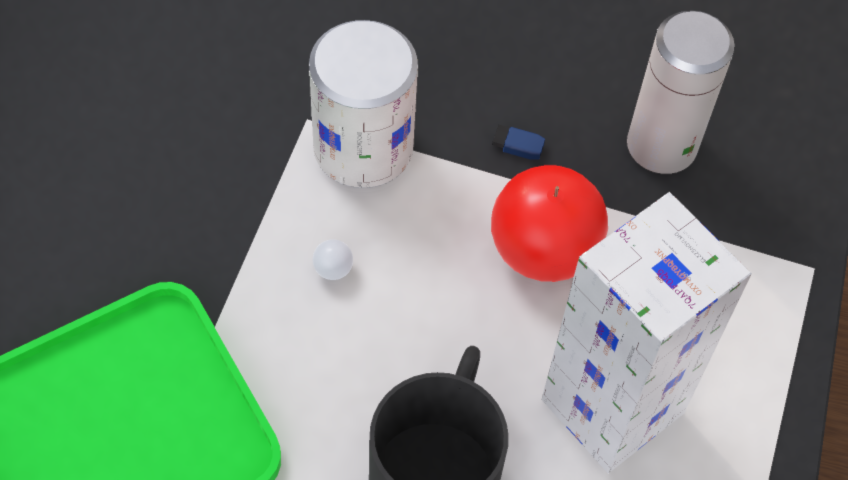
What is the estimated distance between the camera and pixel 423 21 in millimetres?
1163

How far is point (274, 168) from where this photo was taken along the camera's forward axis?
1091 mm

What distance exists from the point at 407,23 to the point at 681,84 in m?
0.255

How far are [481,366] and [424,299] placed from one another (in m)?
0.064

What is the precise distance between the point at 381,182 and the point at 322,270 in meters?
0.090

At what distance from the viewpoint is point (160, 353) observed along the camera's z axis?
1009 millimetres

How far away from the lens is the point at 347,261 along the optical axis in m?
1.028

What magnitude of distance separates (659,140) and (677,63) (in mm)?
87

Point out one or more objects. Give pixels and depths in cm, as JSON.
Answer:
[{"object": "box", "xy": [640, 329], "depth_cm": 81.9}]

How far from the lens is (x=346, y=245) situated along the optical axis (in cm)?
103.4

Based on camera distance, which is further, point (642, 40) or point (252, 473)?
point (642, 40)

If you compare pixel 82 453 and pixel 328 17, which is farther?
pixel 328 17

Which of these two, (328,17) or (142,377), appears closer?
(142,377)

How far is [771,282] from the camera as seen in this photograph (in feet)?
3.470

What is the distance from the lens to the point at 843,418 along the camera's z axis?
191.7cm

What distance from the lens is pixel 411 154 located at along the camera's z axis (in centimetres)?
109.0

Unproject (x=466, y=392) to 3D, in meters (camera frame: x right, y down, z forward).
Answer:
(0.027, 0.096, 0.933)

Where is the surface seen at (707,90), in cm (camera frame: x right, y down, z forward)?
(19.3, -10.2, 100.7)
